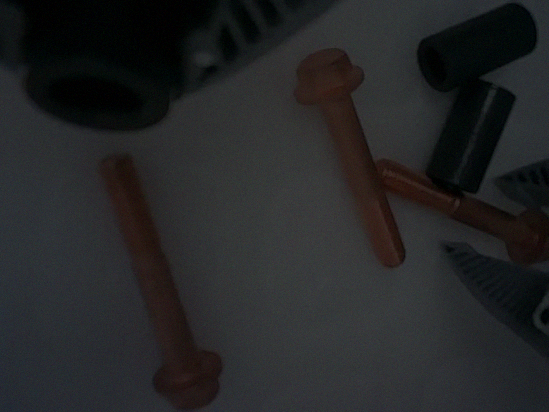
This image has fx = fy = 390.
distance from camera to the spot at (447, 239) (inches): 7.5
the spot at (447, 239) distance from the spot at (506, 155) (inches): 2.0
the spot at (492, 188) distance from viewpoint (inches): 7.7
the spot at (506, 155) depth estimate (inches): 7.6
